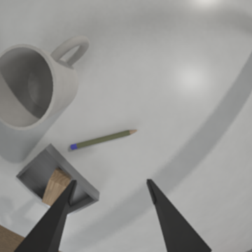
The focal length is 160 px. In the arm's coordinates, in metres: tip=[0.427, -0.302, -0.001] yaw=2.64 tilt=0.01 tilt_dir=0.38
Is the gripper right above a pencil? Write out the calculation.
Pencil: at (102, 139)
Where the gripper would land: (111, 142)
Error right in the image ≈ -0.013 m
Error up in the image ≈ 0.007 m
Image right, in the arm's axes = (cos(yaw), sin(yaw)) = (cos(2.64), sin(2.64)) = (-0.877, 0.481)
Image up, in the arm's axes = (-sin(yaw), cos(yaw)) = (-0.481, -0.877)
Move = error right × image right + error up × image up = -0.013 × (-0.877, 0.481) + 0.007 × (-0.481, -0.877) = (0.008, -0.012) m
Goal = tip + move = (0.427, -0.302) + (0.008, -0.012) = (0.435, -0.314) m
Distance to move = √(0.008² + (-0.012)²) = 0.014 m
Lined up (within 0.02 m)? 0.014 < 0.02, so yes
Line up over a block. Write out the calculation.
Block: at (55, 186)
Where the gripper would land: (111, 142)
Error right in the image ≈ -0.082 m
Error up in the image ≈ -0.055 m
Image right, in the arm's axes = (cos(yaw), sin(yaw)) = (cos(2.64), sin(2.64)) = (-0.877, 0.481)
Image up, in the arm's axes = (-sin(yaw), cos(yaw)) = (-0.481, -0.877)
Move = error right × image right + error up × image up = -0.082 × (-0.877, 0.481) + (-0.055) × (-0.481, -0.877) = (0.098, 0.009) m
Goal = tip + move = (0.427, -0.302) + (0.098, 0.009) = (0.525, -0.293) m
Distance to move = √(0.098² + 0.009²) = 0.098 m
Lined up before the move (within 0.02 m)? 0.098 ≥ 0.02, so no
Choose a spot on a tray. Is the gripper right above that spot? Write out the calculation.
Tray: at (44, 172)
Where the gripper would land: (111, 142)
Error right in the image ≈ -0.114 m
Error up in the image ≈ -0.056 m
Image right, in the arm's axes = (cos(yaw), sin(yaw)) = (cos(2.64), sin(2.64)) = (-0.877, 0.481)
Image up, in the arm's axes = (-sin(yaw), cos(yaw)) = (-0.481, -0.877)
Move = error right × image right + error up × image up = -0.114 × (-0.877, 0.481) + (-0.056) × (-0.481, -0.877) = (0.127, -0.006) m
Goal = tip + move = (0.427, -0.302) + (0.127, -0.006) = (0.554, -0.308) m
Distance to move = √(0.127² + (-0.006)²) = 0.127 m
Lined up (within 0.02 m)? 0.127 ≥ 0.02, so no
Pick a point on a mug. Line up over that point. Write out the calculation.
Mug: at (32, 82)
Where the gripper would land: (111, 142)
Error right in the image ≈ -0.112 m
Error up in the image ≈ 0.092 m
Image right, in the arm's axes = (cos(yaw), sin(yaw)) = (cos(2.64), sin(2.64)) = (-0.877, 0.481)
Image up, in the arm's axes = (-sin(yaw), cos(yaw)) = (-0.481, -0.877)
Move = error right × image right + error up × image up = -0.112 × (-0.877, 0.481) + 0.092 × (-0.481, -0.877) = (0.054, -0.135) m
Goal = tip + move = (0.427, -0.302) + (0.054, -0.135) = (0.481, -0.437) m
Distance to move = √(0.054² + (-0.135)²) = 0.145 m
Lined up before the move (within 0.02 m)? 0.145 ≥ 0.02, so no
